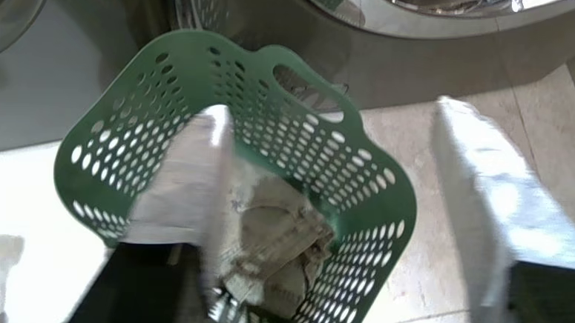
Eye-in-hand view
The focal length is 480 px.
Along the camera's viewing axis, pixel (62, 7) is 0.50 m out.
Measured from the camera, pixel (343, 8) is 0.51 m away.
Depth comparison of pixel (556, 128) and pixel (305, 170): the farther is pixel (556, 128).
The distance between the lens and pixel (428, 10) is 0.53 m.
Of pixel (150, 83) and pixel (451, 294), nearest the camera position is pixel (150, 83).
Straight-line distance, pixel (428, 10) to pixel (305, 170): 0.34 m.
